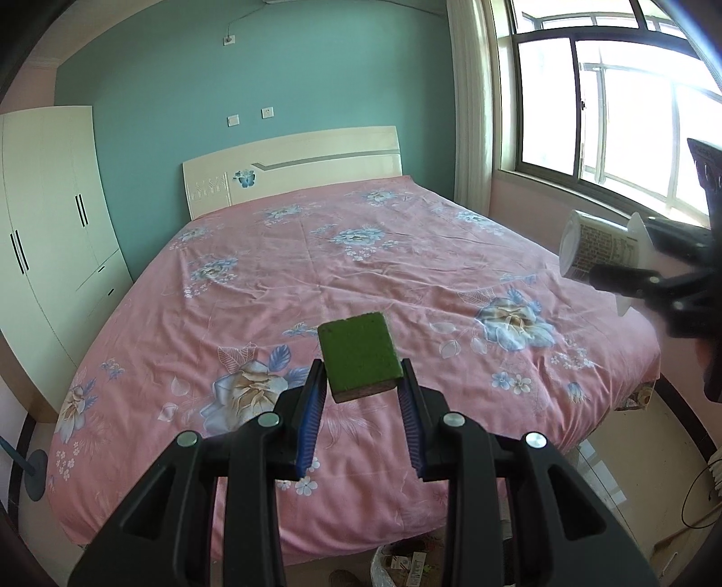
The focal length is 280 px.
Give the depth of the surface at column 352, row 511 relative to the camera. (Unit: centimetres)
around 30.7 centimetres
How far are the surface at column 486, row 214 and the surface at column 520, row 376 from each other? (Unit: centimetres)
around 194.5 centimetres
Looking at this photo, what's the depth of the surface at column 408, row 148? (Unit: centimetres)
around 213.7 centimetres
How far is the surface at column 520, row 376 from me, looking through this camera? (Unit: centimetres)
around 45.9 centimetres
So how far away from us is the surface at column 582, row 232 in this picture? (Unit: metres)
around 0.131 metres
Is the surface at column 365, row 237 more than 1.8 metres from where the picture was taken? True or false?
false
